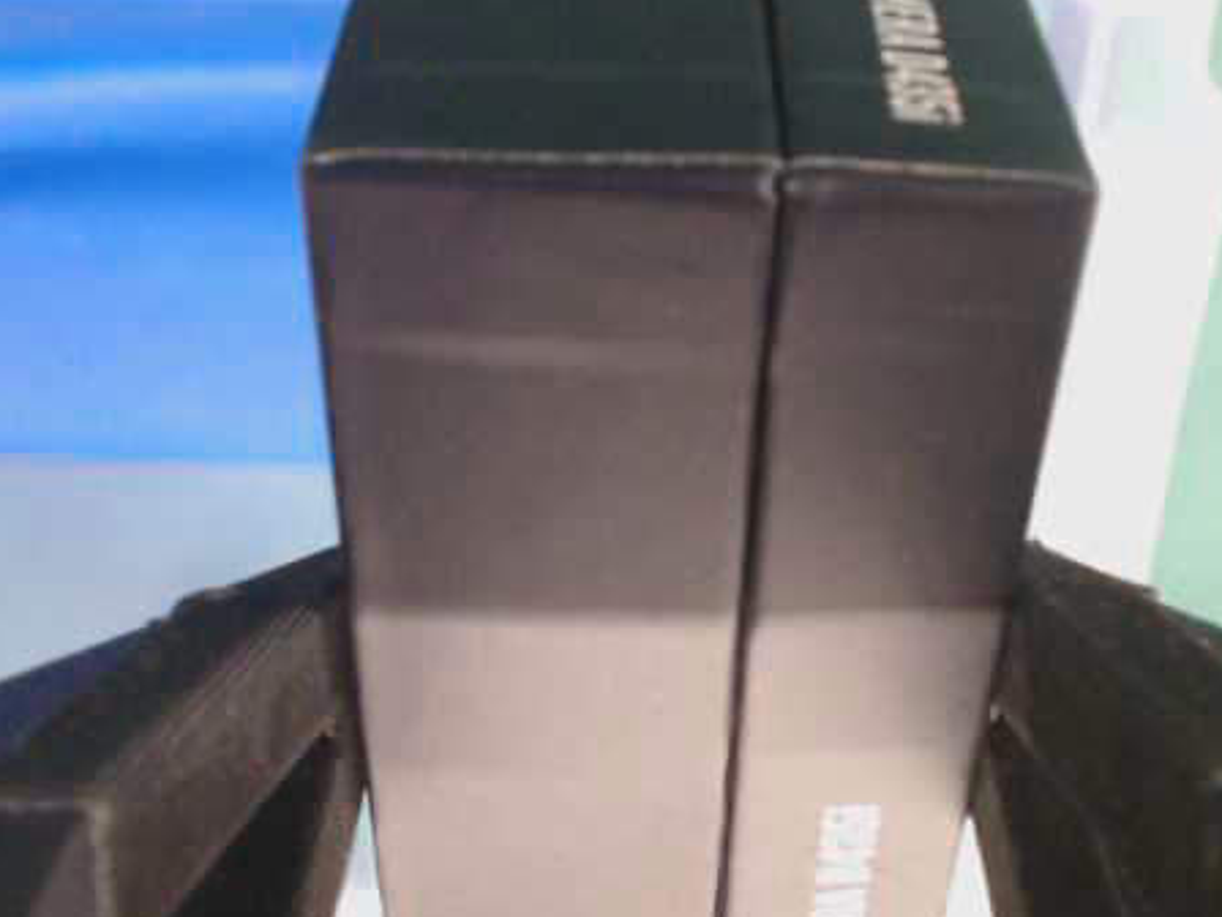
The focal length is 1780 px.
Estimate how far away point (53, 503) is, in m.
0.382
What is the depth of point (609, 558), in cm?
12.9
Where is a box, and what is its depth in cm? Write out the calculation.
Location: (686, 388)
Edge pixels: (336, 472), (1035, 472)
Apparent span = 1035 − 336 = 699 px
Real span ≈ 4.9 cm
Distance = focal length × real span ÷ apparent span = 1780 × 4.9 ÷ 699 = 12.5 cm
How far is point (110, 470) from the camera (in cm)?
37.9
